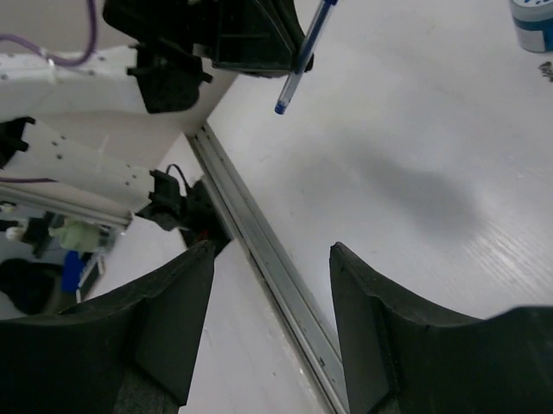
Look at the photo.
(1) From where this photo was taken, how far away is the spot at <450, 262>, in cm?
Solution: 36.8
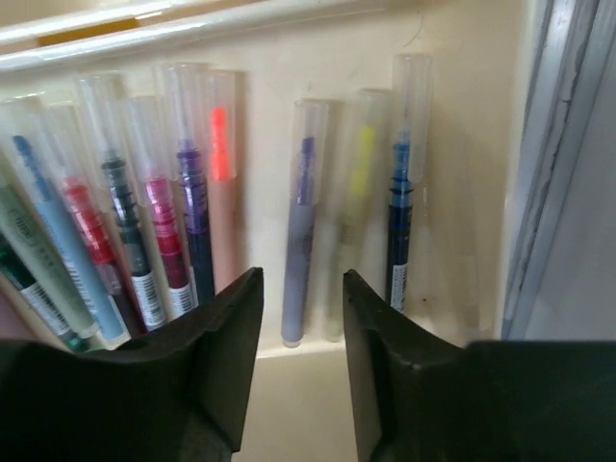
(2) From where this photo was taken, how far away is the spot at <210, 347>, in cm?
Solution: 8.3
